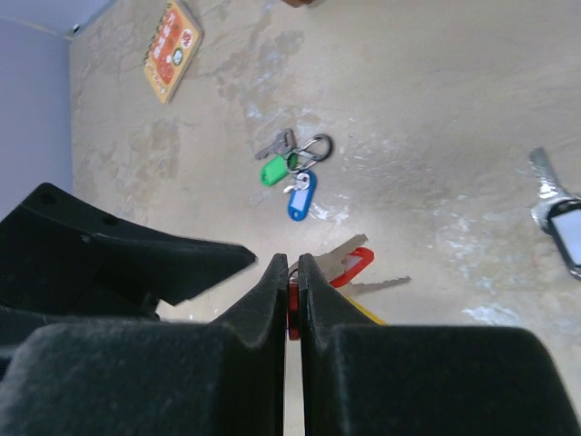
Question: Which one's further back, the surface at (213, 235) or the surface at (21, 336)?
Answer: The surface at (213, 235) is farther.

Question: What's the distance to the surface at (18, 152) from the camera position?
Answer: 0.679 metres or so.

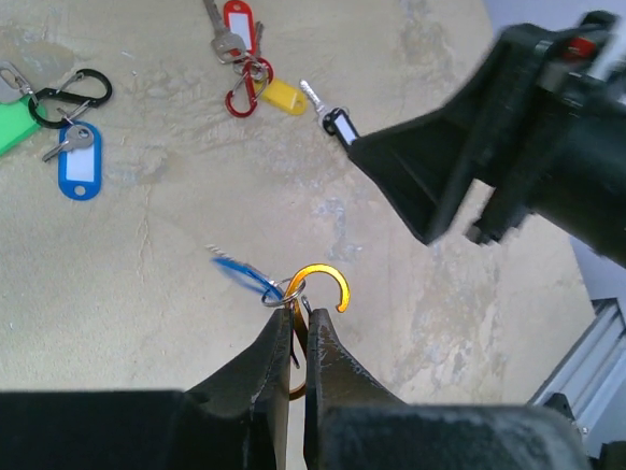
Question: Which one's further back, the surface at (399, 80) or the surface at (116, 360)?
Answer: The surface at (399, 80) is farther.

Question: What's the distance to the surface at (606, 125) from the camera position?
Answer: 0.160 metres or so.

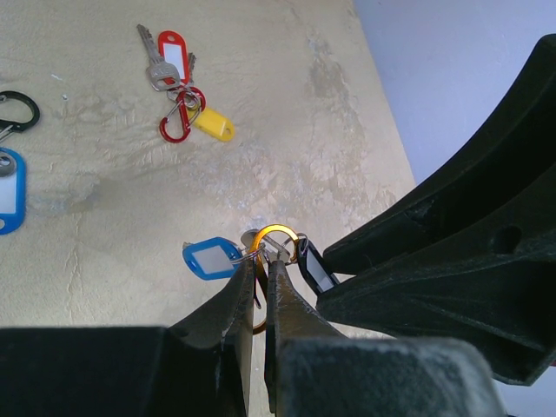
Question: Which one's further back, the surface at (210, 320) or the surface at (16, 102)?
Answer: The surface at (16, 102) is farther.

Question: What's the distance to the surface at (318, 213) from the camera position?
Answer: 0.372 metres or so.

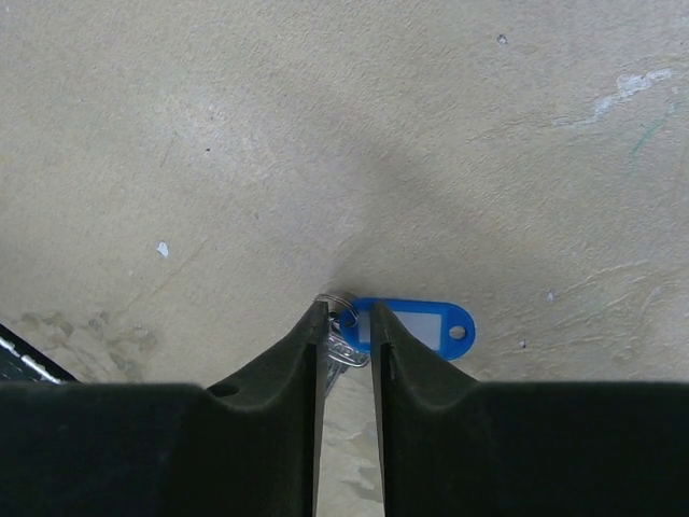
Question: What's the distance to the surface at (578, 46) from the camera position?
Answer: 0.113 metres or so.

